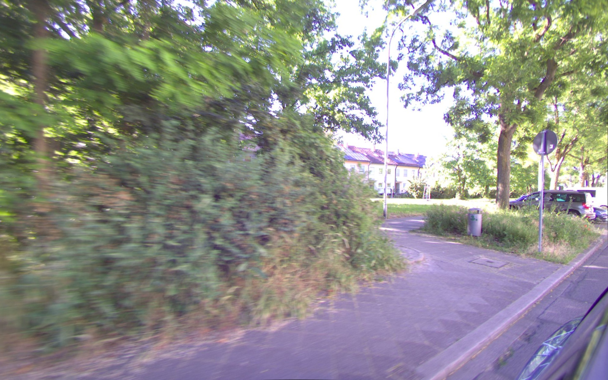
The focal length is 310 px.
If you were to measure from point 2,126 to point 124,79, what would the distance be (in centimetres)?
109

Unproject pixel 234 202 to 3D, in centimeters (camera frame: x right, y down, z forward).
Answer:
(-74, 17, 353)

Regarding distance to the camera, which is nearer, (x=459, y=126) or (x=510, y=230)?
(x=510, y=230)

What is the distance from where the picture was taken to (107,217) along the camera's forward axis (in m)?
3.11

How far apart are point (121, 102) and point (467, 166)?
43817 millimetres

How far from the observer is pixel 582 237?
29.5 ft

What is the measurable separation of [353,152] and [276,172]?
54.6 meters

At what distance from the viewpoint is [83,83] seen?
2.99 meters

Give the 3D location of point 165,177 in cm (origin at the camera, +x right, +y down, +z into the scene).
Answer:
(-142, -9, 331)

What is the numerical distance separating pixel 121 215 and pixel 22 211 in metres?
0.79

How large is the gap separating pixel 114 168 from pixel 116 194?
0.34 metres

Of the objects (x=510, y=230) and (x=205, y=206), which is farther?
(x=510, y=230)

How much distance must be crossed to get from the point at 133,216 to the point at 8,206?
3.68ft

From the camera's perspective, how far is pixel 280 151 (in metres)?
4.61

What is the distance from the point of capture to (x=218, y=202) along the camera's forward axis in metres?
3.32

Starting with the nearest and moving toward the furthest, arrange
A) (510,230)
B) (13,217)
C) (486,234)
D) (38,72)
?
(13,217)
(38,72)
(510,230)
(486,234)

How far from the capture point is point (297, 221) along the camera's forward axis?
4.14 m

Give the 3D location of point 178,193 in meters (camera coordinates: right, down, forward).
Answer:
(-1.22, 0.07, 3.17)

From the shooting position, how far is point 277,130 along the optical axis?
491cm

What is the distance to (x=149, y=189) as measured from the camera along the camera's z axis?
9.81 ft

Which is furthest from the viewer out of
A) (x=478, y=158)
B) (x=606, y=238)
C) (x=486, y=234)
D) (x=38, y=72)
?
(x=478, y=158)

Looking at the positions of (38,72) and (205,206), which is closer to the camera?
(205,206)

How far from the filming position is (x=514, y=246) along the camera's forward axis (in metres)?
7.80
